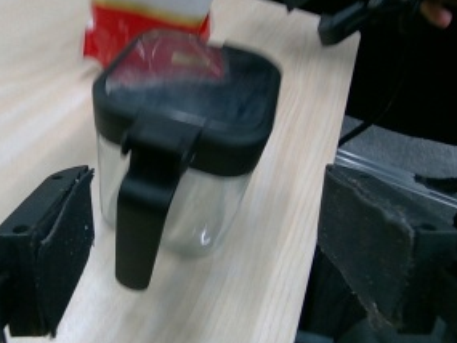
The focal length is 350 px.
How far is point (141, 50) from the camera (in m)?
0.166
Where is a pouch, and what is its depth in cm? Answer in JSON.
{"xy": [149, 0], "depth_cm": 24.7}
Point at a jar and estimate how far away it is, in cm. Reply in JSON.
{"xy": [185, 145], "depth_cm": 12.0}
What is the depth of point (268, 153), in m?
0.261
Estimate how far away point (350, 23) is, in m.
0.310
